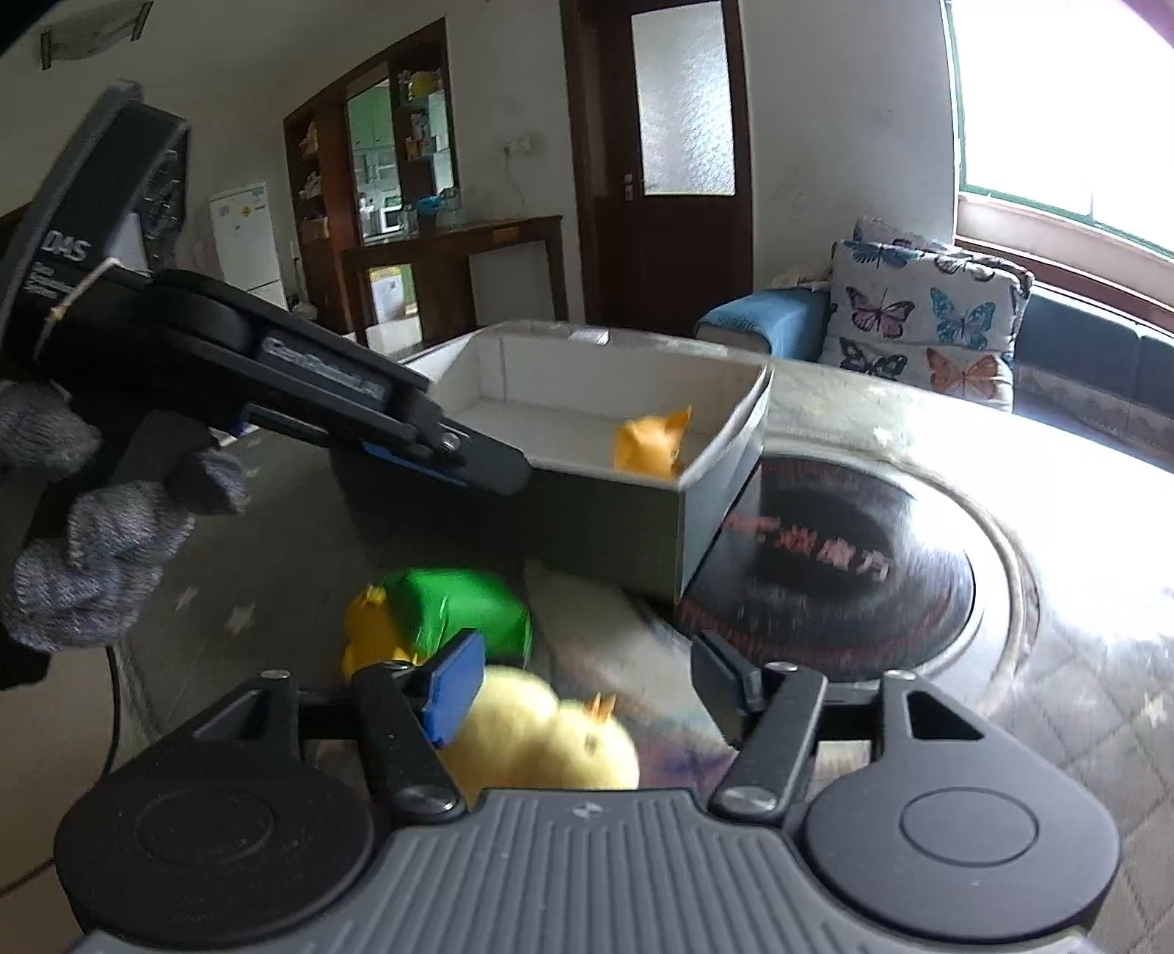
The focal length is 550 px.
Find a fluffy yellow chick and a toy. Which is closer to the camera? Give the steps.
Fluffy yellow chick: pixel (547, 738), depth ≈ 16.4 cm
Toy: pixel (650, 445), depth ≈ 31.7 cm
Comparison: 16.4 < 31.7
Answer: fluffy yellow chick
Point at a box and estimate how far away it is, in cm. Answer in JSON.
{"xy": [723, 441], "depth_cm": 28.2}
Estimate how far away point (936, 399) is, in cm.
49.7
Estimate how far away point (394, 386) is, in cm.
13.5
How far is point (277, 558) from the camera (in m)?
0.338
